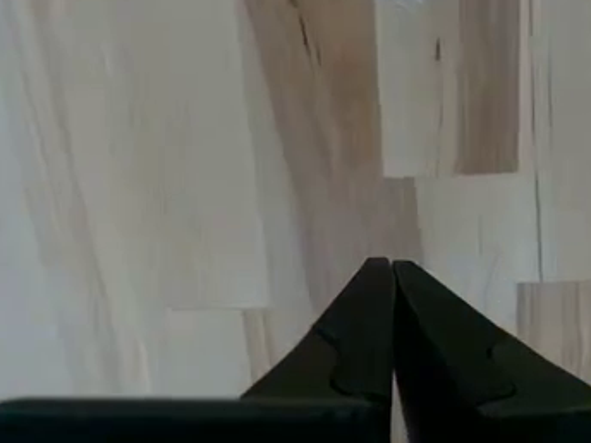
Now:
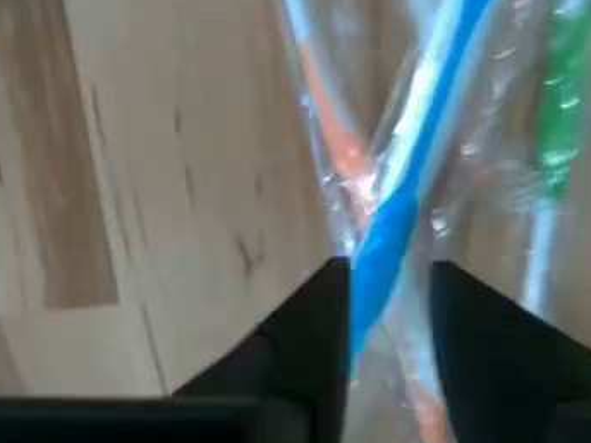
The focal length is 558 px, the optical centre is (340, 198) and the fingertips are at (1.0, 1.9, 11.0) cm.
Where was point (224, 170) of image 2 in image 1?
out of view
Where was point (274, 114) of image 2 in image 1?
out of view
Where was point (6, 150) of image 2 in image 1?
[447, 30]
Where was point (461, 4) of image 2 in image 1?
out of view
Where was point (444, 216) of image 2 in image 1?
out of view
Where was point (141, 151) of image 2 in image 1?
[562, 35]
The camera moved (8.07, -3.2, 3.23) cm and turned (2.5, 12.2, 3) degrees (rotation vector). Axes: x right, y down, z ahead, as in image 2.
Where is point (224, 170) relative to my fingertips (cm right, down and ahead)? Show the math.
Same point in image 1: out of view, so can't triangulate
Depth ≈ 15.1 cm
Right of the camera = (x - centre x) × depth / focal length = (224 - 340) × 15.1 / 558 = -3.1 cm
Down from the camera = (y - centre y) × depth / focal length = (170 - 198) × 15.1 / 558 = -0.8 cm
Offset = (right, down, depth) - fingertips = (-3.1, -0.8, 15.1) - (1.0, 1.9, 11.0) = (-4.1, -2.7, 4.1) cm
If I closed now, would that point be between the fingertips? no
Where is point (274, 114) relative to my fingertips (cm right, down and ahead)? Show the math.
Same point in image 1: out of view, so can't triangulate
Depth ≈ 14.9 cm
Right of the camera = (x - centre x) × depth / focal length = (274 - 340) × 14.9 / 558 = -1.8 cm
Down from the camera = (y - centre y) × depth / focal length = (114 - 198) × 14.9 / 558 = -2.2 cm
Offset = (right, down, depth) - fingertips = (-1.8, -2.2, 14.9) - (1.0, 1.9, 11.0) = (-2.8, -4.1, 3.9) cm
If I closed now, would that point be between the fingertips? no
